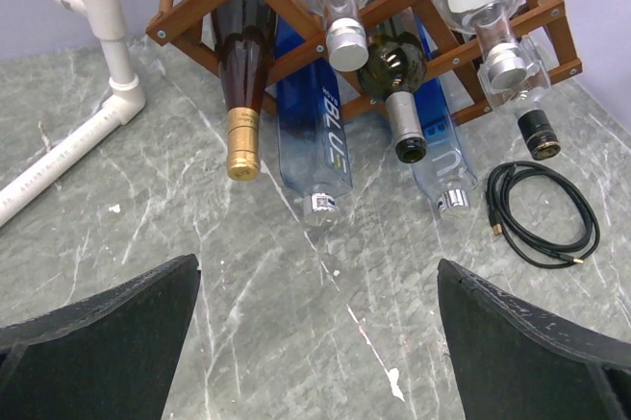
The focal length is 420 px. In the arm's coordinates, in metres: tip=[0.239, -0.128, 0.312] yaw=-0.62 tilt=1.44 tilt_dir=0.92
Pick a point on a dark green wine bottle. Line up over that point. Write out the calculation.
Dark green wine bottle: pixel (392, 71)
Going straight down, the gripper lands at: (268, 395)
Error right in the image ≈ 0.088 m
Error up in the image ≈ 0.279 m
Image right, in the arm's axes = (cos(yaw), sin(yaw)) = (cos(-0.62), sin(-0.62)) = (0.814, -0.581)
Image up, in the arm's axes = (-sin(yaw), cos(yaw)) = (0.581, 0.814)
Move = error right * image right + error up * image up = 0.088 * (0.814, -0.581) + 0.279 * (0.581, 0.814) = (0.234, 0.176) m
Goal = tip + move = (0.239, -0.128) + (0.234, 0.176) = (0.473, 0.048) m
Length of the move = sqrt(0.234^2 + 0.176^2) = 0.293 m
Lined up to begin with (within 0.02 m)? 0.293 >= 0.02, so no
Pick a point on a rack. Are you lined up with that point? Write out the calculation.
Rack: pixel (174, 28)
Going straight down, the gripper lands at: (268, 395)
Error right in the image ≈ -0.126 m
Error up in the image ≈ 0.295 m
Image right, in the arm's axes = (cos(yaw), sin(yaw)) = (cos(-0.62), sin(-0.62)) = (0.814, -0.581)
Image up, in the arm's axes = (-sin(yaw), cos(yaw)) = (0.581, 0.814)
Move = error right * image right + error up * image up = -0.126 * (0.814, -0.581) + 0.295 * (0.581, 0.814) = (0.069, 0.313) m
Goal = tip + move = (0.239, -0.128) + (0.069, 0.313) = (0.308, 0.185) m
Length of the move = sqrt(0.069^2 + 0.313^2) = 0.321 m
Lined up (within 0.02 m)? 0.321 >= 0.02, so no
